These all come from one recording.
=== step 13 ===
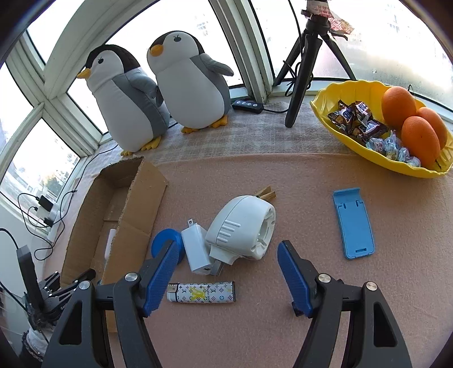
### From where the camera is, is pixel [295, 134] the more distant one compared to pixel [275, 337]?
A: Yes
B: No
A: Yes

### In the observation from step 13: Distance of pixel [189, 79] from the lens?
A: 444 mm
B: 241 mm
B: 241 mm

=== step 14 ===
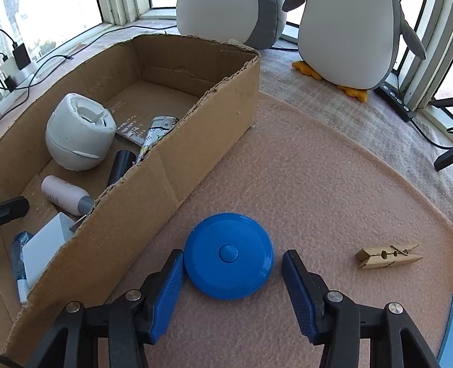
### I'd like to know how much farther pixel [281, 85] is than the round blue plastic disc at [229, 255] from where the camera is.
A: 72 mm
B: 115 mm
B: 115 mm

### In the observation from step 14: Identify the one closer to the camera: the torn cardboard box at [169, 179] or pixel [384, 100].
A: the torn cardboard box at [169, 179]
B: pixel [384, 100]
A: the torn cardboard box at [169, 179]

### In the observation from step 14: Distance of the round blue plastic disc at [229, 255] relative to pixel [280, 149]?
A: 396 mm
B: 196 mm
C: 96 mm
C: 96 mm

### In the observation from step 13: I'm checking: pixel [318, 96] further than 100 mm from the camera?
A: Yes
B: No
A: Yes

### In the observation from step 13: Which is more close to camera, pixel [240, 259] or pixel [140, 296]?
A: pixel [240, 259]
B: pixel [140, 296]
B: pixel [140, 296]

